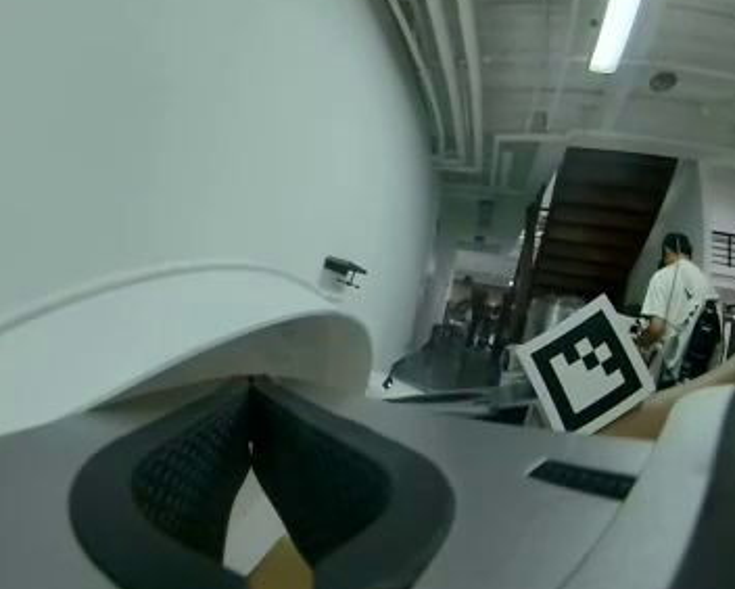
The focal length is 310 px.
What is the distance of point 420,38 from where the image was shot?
5.564 feet

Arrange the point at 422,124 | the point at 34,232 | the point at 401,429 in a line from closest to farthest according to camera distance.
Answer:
the point at 401,429 → the point at 34,232 → the point at 422,124

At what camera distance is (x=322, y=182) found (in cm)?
112.6

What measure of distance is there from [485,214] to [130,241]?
189.63 inches

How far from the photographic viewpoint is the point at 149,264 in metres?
0.52

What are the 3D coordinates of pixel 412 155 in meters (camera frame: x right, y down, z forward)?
(0.394, -1.041, 2.393)

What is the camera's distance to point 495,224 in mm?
4779

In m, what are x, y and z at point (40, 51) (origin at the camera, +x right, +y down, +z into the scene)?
(-0.449, -0.349, 0.200)

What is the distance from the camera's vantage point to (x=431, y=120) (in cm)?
274.6

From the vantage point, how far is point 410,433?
85mm

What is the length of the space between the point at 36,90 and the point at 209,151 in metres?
0.39

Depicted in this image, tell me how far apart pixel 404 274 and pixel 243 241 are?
82.64 inches

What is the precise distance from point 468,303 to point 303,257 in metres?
4.67

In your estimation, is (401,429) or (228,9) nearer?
(401,429)

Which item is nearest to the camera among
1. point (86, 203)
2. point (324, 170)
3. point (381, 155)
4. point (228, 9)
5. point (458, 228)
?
point (86, 203)

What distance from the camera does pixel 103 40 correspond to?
28.5 cm

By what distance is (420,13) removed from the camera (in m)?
1.48

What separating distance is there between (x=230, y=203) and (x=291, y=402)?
0.72m

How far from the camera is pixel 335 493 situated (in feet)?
0.27

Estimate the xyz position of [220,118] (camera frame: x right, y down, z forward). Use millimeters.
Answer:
(-317, -405, 594)

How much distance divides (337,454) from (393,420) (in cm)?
1.8

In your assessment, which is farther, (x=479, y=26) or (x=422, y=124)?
(x=422, y=124)

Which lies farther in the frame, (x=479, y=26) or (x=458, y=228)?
(x=458, y=228)
